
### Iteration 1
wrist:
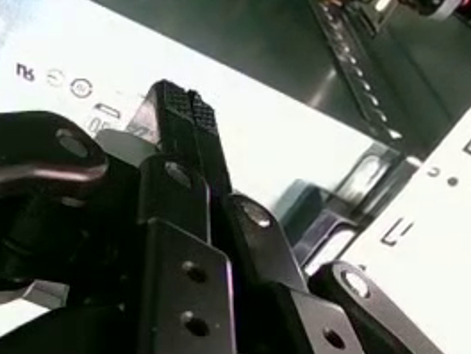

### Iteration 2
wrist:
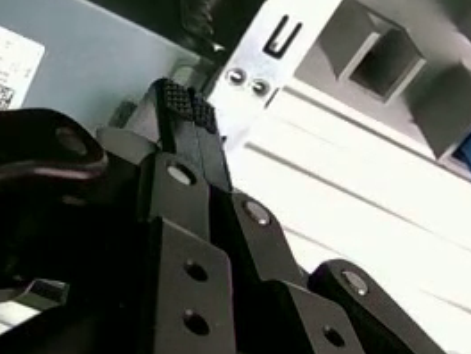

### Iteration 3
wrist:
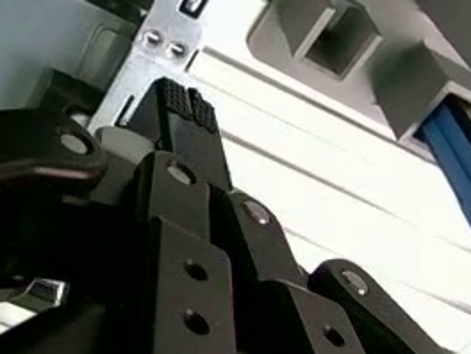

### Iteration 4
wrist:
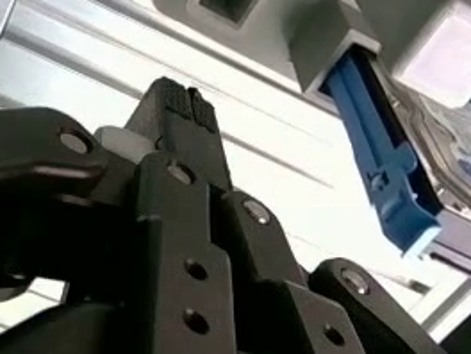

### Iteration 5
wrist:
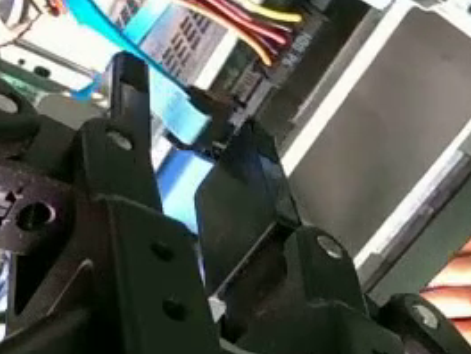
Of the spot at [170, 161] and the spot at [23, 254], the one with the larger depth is the spot at [170, 161].
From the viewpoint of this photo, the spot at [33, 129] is 0.11 m away.
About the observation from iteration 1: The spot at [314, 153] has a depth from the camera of 0.23 m.
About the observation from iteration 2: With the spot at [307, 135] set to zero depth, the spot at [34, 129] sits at -0.29 m.
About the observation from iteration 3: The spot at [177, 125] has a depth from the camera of 0.15 m.
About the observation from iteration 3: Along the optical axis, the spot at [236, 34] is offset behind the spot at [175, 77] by 0.18 m.
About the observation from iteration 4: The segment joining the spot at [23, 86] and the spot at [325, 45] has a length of 0.16 m.
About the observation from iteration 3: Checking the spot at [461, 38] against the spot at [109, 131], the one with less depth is the spot at [109, 131].
